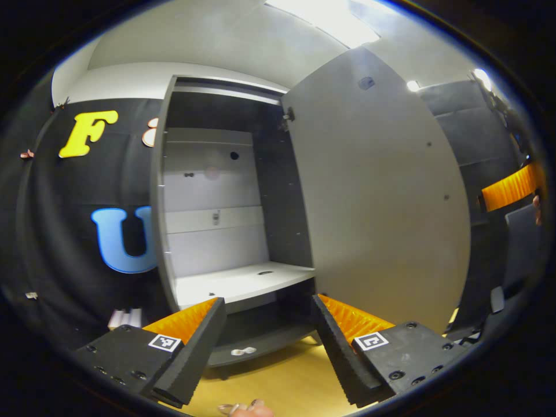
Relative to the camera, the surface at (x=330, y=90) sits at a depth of 13.8 in.
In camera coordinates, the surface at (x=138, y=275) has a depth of 20.8 in.
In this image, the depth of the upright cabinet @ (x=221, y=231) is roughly 24.6 in.
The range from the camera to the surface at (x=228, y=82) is 16.1 in.
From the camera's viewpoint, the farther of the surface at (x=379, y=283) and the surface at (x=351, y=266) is the surface at (x=351, y=266).
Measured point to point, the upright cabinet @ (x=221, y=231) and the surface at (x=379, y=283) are 20.6 in apart.
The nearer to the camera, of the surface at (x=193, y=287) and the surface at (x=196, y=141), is the surface at (x=193, y=287).
